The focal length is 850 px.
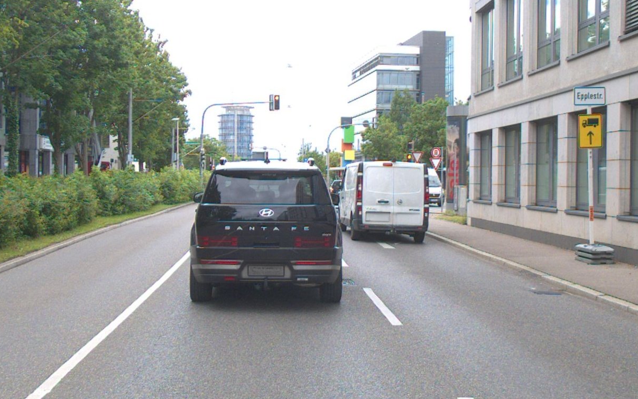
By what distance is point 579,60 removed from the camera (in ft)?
58.8

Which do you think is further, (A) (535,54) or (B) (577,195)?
(A) (535,54)

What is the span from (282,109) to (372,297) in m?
43.0

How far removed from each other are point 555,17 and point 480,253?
228 inches

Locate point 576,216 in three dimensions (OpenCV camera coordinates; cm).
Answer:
(537, 33, 1798)

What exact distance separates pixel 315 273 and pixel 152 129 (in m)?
66.2

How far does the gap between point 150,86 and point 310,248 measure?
5984cm

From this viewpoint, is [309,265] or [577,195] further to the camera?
[577,195]

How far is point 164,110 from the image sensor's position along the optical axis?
76428 millimetres

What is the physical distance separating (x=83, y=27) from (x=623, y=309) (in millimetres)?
35797

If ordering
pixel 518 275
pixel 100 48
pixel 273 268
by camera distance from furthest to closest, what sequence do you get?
pixel 100 48 → pixel 518 275 → pixel 273 268

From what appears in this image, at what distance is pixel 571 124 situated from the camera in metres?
18.4

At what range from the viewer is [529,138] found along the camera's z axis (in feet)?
69.5

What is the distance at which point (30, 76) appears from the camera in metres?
40.8

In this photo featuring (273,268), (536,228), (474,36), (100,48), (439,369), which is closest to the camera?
(439,369)

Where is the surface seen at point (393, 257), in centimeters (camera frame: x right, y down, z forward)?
(149, 111, 1711)

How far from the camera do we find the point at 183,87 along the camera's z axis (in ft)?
243

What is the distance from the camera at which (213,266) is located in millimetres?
9596

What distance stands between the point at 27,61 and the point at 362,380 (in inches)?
1397

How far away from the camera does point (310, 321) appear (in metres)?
9.33

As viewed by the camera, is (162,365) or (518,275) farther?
(518,275)

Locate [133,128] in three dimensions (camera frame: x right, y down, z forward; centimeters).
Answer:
(-1527, -555, 6978)

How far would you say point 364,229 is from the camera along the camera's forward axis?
20698 mm
